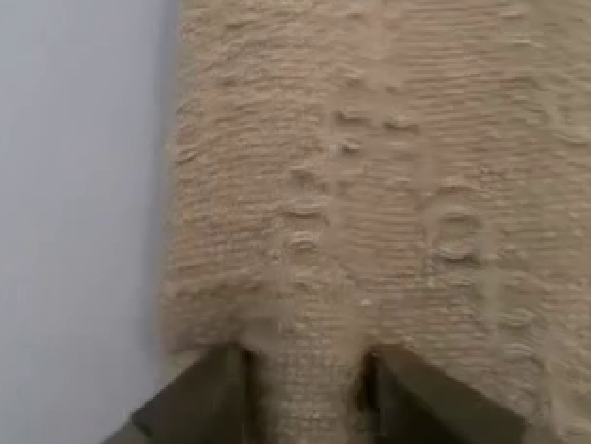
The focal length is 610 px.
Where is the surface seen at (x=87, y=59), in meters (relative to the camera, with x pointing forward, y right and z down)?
(0.140, -0.048, -0.037)

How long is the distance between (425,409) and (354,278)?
4.4cm

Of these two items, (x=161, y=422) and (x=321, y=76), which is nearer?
(x=161, y=422)

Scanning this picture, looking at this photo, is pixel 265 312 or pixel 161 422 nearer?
pixel 161 422

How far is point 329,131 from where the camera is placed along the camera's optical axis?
132 mm

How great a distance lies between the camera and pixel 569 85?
141mm

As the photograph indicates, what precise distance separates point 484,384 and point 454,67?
0.069 m

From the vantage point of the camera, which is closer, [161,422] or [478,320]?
[161,422]

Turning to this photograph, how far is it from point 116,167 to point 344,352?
62 millimetres

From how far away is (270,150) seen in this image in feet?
0.423

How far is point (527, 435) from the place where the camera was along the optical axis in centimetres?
7.2

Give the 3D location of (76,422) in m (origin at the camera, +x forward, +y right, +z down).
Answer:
(0.108, -0.041, 0.037)

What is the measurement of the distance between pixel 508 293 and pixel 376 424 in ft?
0.133

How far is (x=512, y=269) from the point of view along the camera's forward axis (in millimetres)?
127

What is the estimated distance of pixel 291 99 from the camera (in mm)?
133

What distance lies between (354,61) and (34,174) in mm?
73

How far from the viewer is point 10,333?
4.50 inches

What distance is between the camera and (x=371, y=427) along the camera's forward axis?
0.356 feet

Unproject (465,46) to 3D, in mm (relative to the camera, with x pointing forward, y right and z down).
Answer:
(144, 38, -39)

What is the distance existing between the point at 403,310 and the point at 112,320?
57mm

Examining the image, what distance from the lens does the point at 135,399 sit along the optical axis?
0.364 feet
